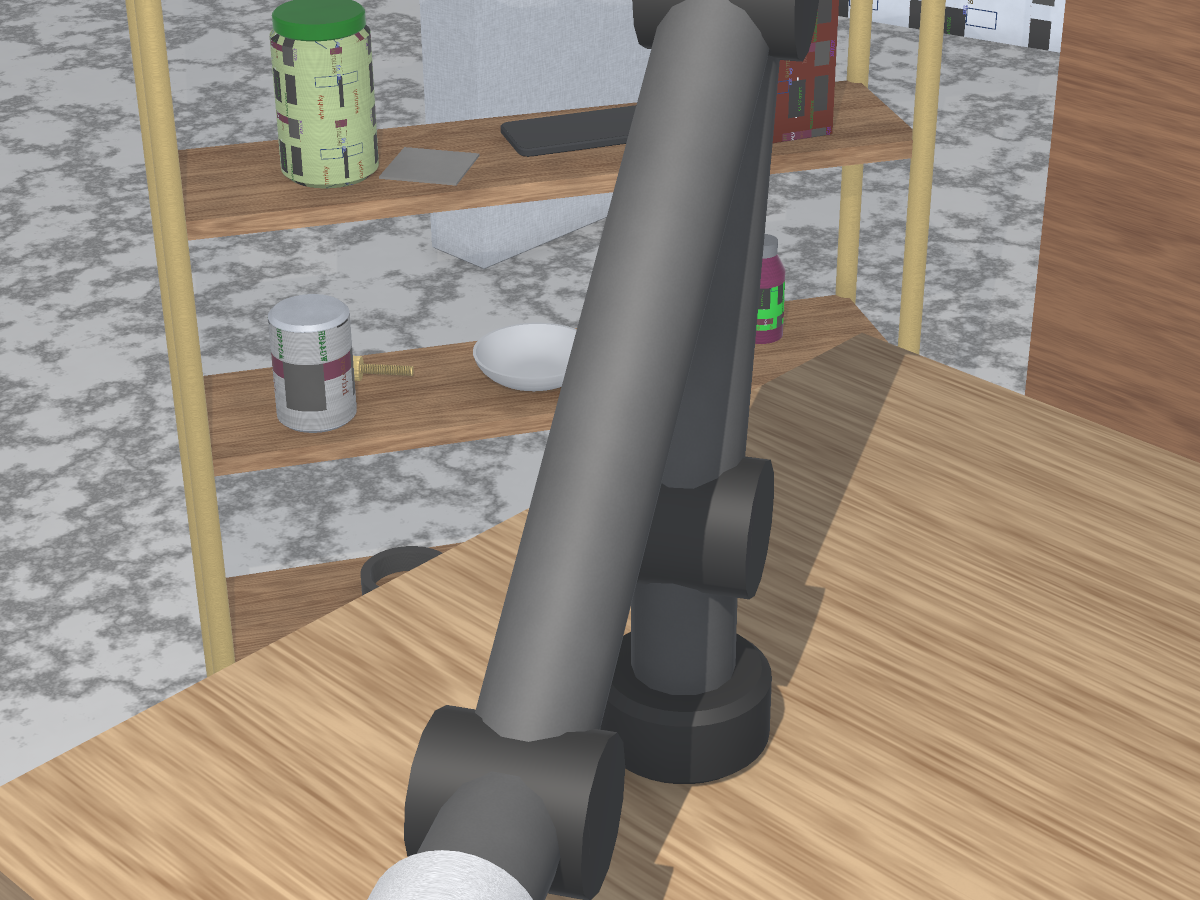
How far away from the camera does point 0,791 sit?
0.832m

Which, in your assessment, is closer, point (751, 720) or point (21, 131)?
point (751, 720)

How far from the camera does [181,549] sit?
269.9 cm

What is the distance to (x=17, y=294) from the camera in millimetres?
3355

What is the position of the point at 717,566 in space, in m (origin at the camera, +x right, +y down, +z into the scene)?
(0.043, 0.043, 0.784)

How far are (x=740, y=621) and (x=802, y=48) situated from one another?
0.277m

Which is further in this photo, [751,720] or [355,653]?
[355,653]

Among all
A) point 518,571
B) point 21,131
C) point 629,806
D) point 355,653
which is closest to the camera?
point 518,571

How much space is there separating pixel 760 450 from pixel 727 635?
0.826 ft

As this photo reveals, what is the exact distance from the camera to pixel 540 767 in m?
0.661

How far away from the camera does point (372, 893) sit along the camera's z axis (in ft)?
1.994

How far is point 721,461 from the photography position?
0.786m

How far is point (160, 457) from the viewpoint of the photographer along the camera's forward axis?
2.903 metres

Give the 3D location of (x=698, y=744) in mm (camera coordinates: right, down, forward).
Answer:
(38, 113, 819)

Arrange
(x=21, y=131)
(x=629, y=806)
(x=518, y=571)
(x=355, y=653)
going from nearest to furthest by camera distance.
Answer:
(x=518, y=571), (x=629, y=806), (x=355, y=653), (x=21, y=131)

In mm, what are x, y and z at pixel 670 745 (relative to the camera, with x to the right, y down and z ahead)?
(27, 113, 819)

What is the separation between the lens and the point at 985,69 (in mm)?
4222

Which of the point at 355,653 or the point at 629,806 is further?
the point at 355,653

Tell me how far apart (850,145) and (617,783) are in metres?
1.334

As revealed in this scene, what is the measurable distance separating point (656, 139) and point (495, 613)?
0.931ft

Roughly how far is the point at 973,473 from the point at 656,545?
0.987ft

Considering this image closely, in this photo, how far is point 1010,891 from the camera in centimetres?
77.8

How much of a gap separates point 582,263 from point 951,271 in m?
0.590
